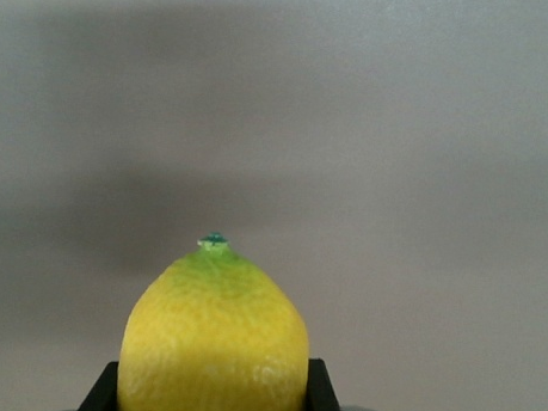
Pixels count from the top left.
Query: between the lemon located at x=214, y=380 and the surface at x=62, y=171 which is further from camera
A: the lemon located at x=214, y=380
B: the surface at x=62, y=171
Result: B
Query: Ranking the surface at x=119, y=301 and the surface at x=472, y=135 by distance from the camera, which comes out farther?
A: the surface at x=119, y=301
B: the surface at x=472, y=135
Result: A
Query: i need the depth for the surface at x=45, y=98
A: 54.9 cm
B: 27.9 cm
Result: B
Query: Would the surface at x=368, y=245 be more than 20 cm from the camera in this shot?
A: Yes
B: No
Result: A
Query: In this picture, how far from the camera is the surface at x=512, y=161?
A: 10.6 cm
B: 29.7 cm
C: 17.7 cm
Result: B
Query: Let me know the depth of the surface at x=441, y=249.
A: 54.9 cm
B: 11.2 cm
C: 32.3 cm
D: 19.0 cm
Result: C
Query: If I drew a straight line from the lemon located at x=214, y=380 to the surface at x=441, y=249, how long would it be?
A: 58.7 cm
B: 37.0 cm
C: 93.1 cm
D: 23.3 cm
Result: D
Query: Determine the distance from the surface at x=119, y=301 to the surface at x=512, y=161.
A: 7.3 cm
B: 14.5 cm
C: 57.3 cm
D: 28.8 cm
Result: D
